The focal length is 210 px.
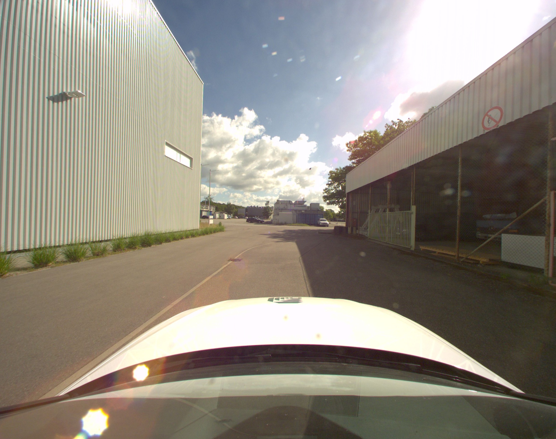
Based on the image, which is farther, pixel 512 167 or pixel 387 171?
pixel 512 167

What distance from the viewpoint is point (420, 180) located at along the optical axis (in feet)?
62.8

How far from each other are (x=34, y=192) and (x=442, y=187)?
26798 millimetres

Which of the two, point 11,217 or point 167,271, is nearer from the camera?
point 167,271

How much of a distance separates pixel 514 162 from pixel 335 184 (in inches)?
787

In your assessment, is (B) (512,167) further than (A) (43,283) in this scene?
Yes

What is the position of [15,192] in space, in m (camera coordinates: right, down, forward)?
(-8.63, -0.81, 6.75)

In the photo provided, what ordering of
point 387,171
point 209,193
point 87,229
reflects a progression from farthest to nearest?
point 209,193 → point 387,171 → point 87,229

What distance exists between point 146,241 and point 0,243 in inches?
156

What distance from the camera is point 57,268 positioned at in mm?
5570

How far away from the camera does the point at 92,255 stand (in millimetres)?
7015

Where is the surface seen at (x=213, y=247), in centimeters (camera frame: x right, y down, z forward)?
(-347, 146, 1052)

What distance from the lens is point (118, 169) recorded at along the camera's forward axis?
10776 millimetres

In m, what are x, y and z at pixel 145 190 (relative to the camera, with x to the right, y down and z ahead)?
(-8.41, -1.69, 12.85)

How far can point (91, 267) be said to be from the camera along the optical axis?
5.78 m

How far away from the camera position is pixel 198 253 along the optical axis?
867 cm

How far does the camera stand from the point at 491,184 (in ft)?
56.9

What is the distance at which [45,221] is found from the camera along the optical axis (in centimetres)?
757

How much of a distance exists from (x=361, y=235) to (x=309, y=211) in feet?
103

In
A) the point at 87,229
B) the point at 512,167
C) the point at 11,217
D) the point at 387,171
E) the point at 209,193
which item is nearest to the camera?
the point at 11,217

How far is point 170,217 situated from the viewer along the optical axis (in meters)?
15.6

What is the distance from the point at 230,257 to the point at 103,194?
715 centimetres

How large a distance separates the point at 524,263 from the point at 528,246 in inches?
18.6
